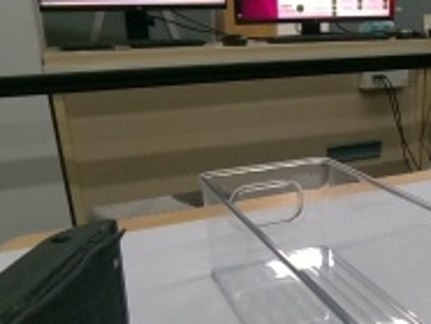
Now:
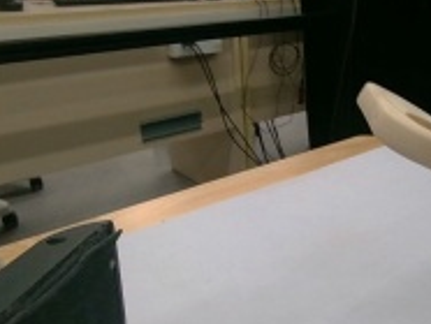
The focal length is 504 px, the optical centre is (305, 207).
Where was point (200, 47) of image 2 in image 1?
[389, 80]
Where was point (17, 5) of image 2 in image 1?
[243, 41]
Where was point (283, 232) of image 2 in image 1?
out of view
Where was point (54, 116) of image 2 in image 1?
[259, 134]
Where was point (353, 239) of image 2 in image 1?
out of view
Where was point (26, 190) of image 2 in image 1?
hidden
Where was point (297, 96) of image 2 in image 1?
out of view
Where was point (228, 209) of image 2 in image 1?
out of view
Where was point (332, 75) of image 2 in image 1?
out of view
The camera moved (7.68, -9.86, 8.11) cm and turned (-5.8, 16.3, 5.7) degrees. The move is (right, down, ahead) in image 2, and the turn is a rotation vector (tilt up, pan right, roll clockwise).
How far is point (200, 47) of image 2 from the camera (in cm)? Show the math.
In image 1: (389, 80)
Lens distortion: small
Without the rotation = (389, 80) rotated by (5.8, -16.3, -5.7) degrees = (229, 24)
Parallax in x = 229 - 200 = 29 px
Pixels from centre = 229 - 305 = -76 px
Depth = (focal length * move right - pixels from centre * move ahead) / parallax = (504 * 7.68 - (-76) * 8.11) / 29 = (3870.72 - (-616.36)) / 29 = 4487.08 / 29 = 154.7 cm
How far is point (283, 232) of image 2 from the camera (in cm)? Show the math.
In image 1: out of view, so can't triangulate
Depth by eye ≈ 45.7 cm
